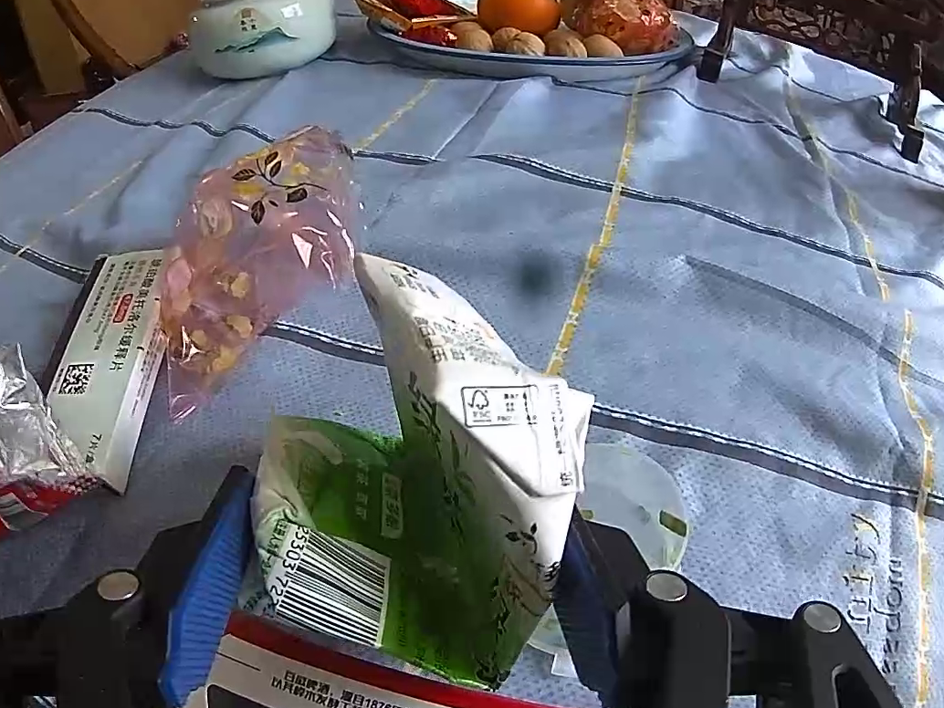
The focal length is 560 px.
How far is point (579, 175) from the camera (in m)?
0.282
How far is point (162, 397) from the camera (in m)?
0.196
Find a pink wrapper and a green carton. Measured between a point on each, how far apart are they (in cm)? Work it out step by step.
Pink wrapper: pixel (260, 263), depth ~ 17.0 cm
Green carton: pixel (438, 491), depth ~ 10.3 cm
Gap across the image ~ 7.2 cm
Depth gap = 17.0 - 10.3 = 6.7 cm
Straight-line distance = sqrt(gap across the image**2 + depth gap**2) = sqrt(7.2**2 + 6.7**2) = 9.8 cm
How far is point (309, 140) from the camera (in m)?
0.188
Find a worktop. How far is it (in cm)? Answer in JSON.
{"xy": [758, 299], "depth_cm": 20.7}
